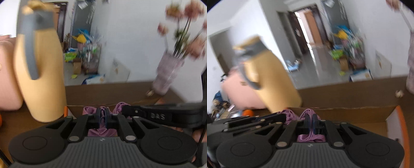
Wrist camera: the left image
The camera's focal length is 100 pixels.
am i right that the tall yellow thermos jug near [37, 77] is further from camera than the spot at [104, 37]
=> No.
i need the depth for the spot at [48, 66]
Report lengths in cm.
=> ~17.3 centimetres.
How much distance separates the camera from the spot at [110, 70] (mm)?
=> ~1549 millimetres.
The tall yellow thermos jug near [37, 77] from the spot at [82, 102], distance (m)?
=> ~0.208 metres.
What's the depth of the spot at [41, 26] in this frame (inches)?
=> ~5.0 inches.
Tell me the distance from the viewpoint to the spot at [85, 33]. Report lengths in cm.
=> ~205.0 centimetres.
